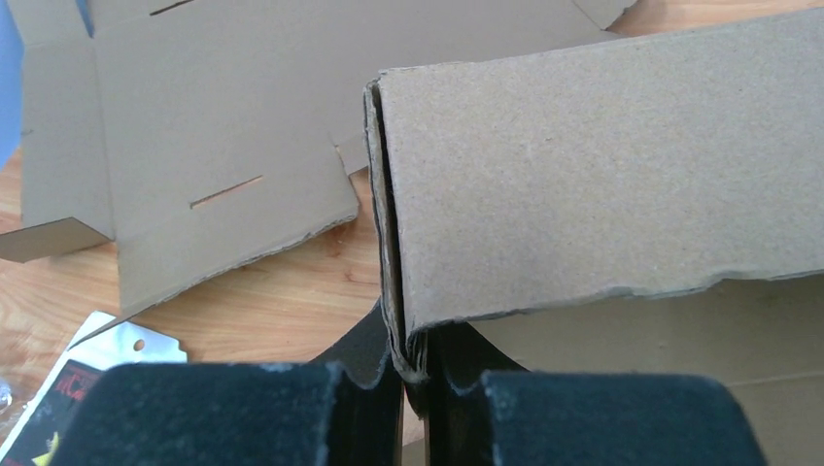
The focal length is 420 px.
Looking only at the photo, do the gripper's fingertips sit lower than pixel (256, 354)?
no

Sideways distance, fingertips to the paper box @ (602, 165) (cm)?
right by 4.0

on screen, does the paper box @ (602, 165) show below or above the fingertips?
above

